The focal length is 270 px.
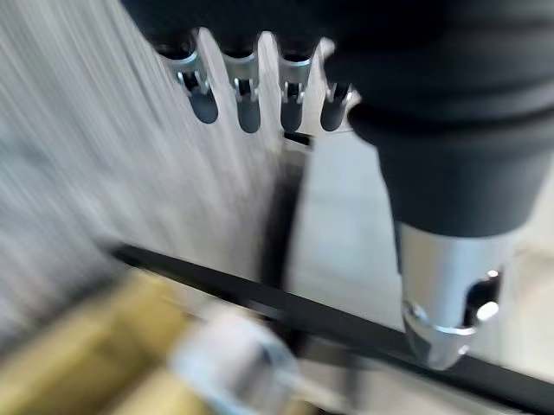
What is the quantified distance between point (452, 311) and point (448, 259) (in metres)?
0.028

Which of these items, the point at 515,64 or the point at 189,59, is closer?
the point at 515,64

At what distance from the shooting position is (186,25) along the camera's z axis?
2.78 inches

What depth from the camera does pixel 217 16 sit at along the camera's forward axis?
2.54 inches

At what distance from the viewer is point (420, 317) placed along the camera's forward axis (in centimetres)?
10.5

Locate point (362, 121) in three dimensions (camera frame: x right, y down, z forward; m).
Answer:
(0.019, -0.025, 0.066)

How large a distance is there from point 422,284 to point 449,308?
0.045ft

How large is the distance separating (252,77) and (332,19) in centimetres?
9.6

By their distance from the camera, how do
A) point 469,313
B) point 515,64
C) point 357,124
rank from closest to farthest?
point 515,64, point 357,124, point 469,313

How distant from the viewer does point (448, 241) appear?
0.075 metres

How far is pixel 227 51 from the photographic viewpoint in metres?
0.118

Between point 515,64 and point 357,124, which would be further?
point 357,124

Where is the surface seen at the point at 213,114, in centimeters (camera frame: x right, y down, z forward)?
(-3.9, -6.0, 15.0)

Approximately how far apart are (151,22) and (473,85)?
0.079m

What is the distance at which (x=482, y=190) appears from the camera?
61mm

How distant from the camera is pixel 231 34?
6.8 cm

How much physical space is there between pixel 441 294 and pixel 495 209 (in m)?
0.038

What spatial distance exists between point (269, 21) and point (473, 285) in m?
0.095

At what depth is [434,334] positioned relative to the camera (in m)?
0.109

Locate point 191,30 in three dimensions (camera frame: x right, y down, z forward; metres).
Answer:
(-0.025, -0.054, 0.075)

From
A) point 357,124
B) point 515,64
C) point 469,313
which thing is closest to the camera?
point 515,64

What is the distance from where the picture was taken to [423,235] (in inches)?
3.07

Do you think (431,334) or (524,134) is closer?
(524,134)
